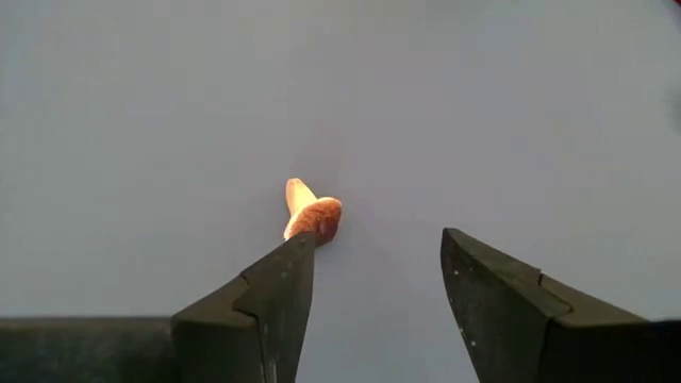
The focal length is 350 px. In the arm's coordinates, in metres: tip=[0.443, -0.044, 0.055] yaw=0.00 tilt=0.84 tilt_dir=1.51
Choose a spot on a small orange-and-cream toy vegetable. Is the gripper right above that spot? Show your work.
Small orange-and-cream toy vegetable: at (315, 212)
Spot straight below the gripper: (355, 283)
Error right in the image: about -0.019 m
Error up in the image: about 0.024 m
Image right, in the arm's axes = (cos(yaw), sin(yaw)) = (cos(0.00), sin(0.00)) = (1.000, 0.000)
Image up, in the arm's axes = (-sin(yaw), cos(yaw)) = (0.000, 1.000)
Move = error right * image right + error up * image up = -0.019 * (1.000, 0.000) + 0.024 * (0.000, 1.000) = (-0.019, 0.024) m
New position = tip + move = (0.443, -0.044) + (-0.019, 0.024) = (0.424, -0.020) m
Distance to move = sqrt((-0.019)^2 + 0.024^2) = 0.031 m
Lined up (within 0.02 m)? 0.031 >= 0.02, so no
